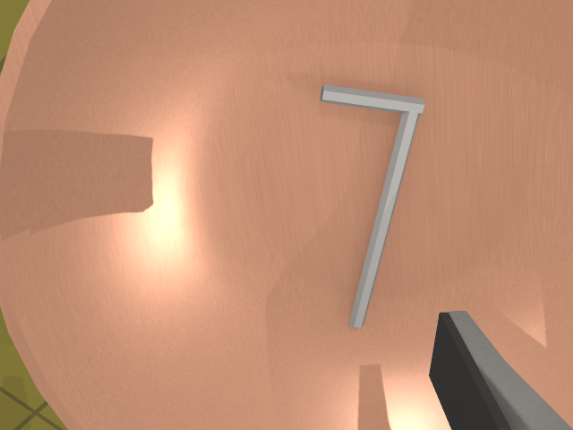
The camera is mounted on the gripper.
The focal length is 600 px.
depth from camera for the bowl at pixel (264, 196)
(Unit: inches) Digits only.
6.7
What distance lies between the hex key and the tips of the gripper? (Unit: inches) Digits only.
2.7
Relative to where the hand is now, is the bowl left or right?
right
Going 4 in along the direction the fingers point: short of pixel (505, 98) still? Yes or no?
no
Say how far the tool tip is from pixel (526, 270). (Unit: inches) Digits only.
4.2
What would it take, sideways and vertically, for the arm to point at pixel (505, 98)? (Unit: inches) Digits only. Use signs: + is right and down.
(3.1, -1.7)
